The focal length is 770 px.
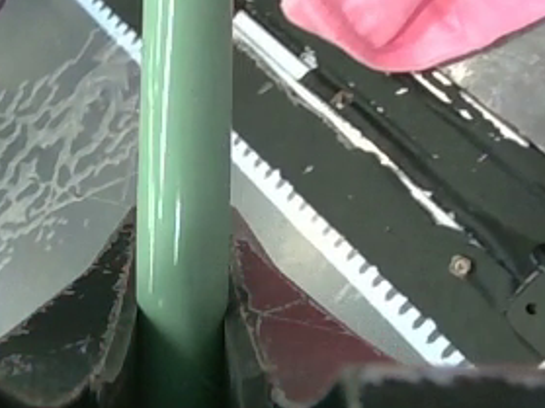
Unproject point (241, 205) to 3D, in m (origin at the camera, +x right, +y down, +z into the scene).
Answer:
(-0.021, 0.001, 0.508)

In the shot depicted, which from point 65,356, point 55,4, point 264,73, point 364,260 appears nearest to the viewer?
point 65,356

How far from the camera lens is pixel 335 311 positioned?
47.4cm

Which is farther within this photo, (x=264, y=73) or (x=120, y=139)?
(x=120, y=139)

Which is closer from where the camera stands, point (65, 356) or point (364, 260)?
point (65, 356)

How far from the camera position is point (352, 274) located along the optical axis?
18.52 inches

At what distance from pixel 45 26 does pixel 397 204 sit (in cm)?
32.5

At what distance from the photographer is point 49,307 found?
3.71 inches

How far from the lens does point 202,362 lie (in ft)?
0.305

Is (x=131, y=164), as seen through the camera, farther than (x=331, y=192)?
Yes

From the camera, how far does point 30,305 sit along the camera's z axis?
58.0cm

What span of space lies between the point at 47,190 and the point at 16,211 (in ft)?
0.120

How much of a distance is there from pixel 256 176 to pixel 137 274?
40.7 centimetres

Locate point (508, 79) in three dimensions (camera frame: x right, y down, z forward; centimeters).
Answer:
(13.2, -7.1, 43.9)

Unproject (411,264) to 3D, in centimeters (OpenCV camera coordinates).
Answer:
(7.9, 3.4, 45.4)

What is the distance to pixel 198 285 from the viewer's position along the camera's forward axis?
93 mm

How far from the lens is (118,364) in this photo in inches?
3.05

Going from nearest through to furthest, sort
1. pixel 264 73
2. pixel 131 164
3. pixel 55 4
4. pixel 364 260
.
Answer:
pixel 364 260
pixel 264 73
pixel 131 164
pixel 55 4

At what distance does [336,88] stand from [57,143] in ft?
0.755

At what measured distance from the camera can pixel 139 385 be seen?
95 millimetres

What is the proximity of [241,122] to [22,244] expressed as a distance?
211 mm

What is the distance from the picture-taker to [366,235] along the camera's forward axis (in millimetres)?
467
